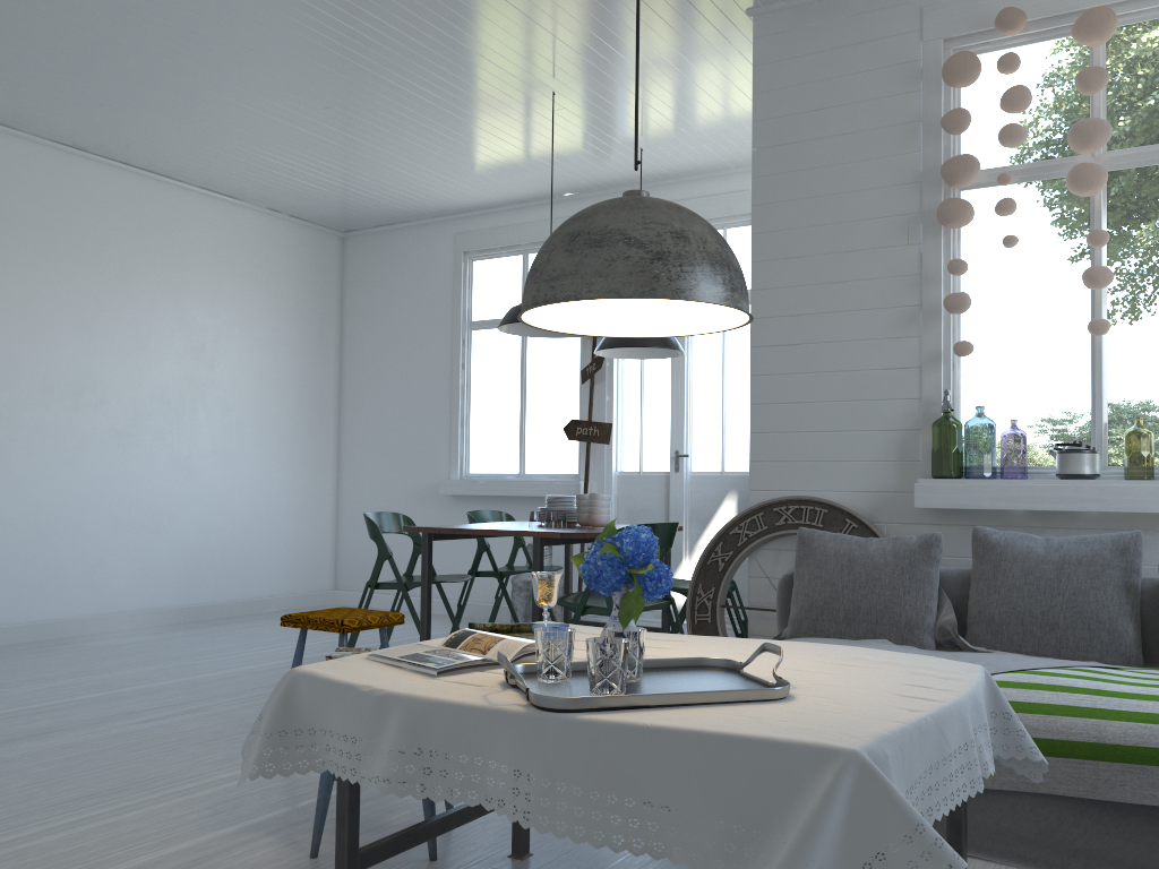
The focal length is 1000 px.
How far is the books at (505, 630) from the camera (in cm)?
288.3
